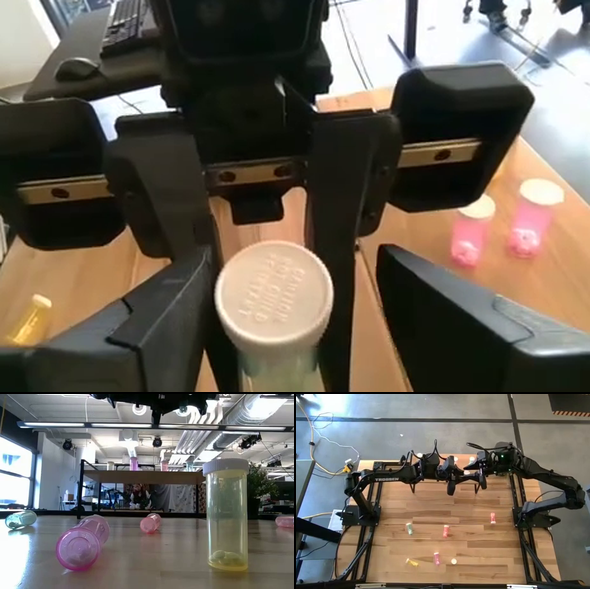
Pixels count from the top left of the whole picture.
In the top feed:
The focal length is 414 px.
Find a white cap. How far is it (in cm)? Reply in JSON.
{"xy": [273, 295], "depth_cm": 9.0}
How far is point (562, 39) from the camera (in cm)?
240.9
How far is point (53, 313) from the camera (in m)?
0.55
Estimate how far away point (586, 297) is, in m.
0.29
